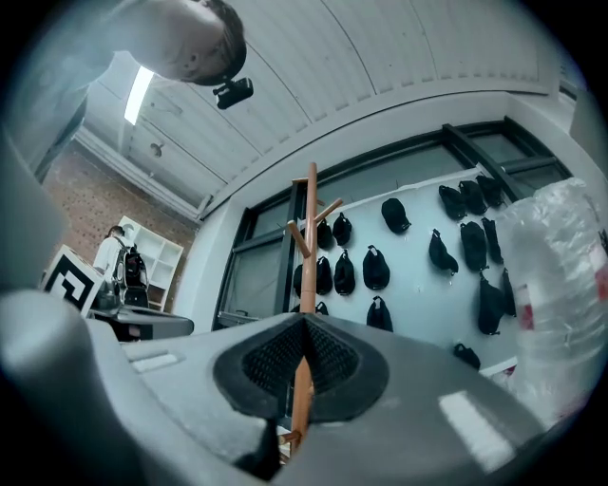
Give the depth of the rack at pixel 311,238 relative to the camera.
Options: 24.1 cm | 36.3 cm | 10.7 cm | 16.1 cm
36.3 cm
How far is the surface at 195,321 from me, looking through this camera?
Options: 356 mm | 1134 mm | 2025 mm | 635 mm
1134 mm
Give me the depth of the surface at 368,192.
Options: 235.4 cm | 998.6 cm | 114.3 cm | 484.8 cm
114.3 cm
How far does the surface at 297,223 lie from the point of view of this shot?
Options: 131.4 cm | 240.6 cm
131.4 cm
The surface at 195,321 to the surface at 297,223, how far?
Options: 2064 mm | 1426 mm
1426 mm
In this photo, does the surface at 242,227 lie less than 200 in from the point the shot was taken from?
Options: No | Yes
Yes
